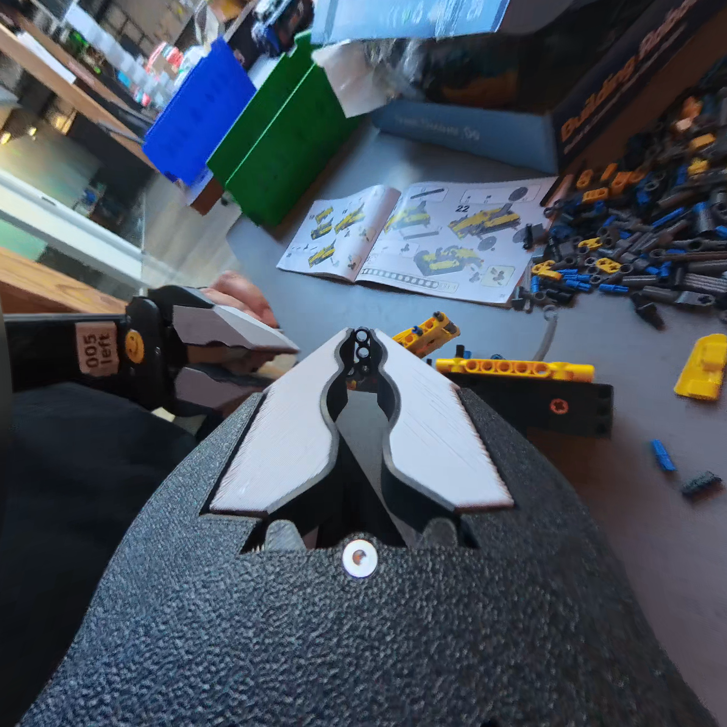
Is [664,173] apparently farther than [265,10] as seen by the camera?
No

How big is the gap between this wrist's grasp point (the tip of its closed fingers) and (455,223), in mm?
215

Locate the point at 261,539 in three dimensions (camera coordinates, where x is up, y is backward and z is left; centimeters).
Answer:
(-3.5, -6.0, 2.0)

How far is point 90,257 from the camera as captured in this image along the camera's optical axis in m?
3.58

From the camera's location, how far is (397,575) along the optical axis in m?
0.05

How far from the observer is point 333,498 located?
0.07m

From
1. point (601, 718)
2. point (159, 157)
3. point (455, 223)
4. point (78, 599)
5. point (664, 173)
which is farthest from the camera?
point (159, 157)

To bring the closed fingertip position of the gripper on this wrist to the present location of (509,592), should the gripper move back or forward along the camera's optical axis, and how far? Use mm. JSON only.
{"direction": "back", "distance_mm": 105}

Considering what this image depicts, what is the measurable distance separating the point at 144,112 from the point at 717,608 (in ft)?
18.68

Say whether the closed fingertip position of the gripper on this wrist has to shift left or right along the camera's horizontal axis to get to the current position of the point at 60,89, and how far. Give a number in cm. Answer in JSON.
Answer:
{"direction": "left", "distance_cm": 336.0}

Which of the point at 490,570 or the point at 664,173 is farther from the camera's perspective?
the point at 664,173

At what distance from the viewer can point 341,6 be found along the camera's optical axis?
305 millimetres

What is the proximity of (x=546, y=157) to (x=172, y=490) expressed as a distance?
0.33 metres

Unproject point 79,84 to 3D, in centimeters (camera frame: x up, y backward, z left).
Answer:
(380.4, -416.0, 387.1)

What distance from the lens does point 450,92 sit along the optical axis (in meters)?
0.32

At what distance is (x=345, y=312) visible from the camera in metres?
0.35

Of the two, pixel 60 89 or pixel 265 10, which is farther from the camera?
pixel 60 89

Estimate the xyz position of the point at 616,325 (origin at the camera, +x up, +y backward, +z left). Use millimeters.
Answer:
(24, -195, -162)

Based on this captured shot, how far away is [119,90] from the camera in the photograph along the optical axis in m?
4.32

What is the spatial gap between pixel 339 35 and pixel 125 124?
17.514 feet

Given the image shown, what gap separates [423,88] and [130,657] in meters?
0.42

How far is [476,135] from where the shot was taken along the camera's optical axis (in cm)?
29.6

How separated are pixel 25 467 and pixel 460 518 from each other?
30.0 cm

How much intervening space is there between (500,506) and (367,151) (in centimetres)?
52.6

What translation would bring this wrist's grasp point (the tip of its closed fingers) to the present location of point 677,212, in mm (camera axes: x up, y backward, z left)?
(82, -42, -201)

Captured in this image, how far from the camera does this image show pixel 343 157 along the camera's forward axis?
0.50m

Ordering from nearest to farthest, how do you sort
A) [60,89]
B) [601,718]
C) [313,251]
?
[601,718]
[313,251]
[60,89]
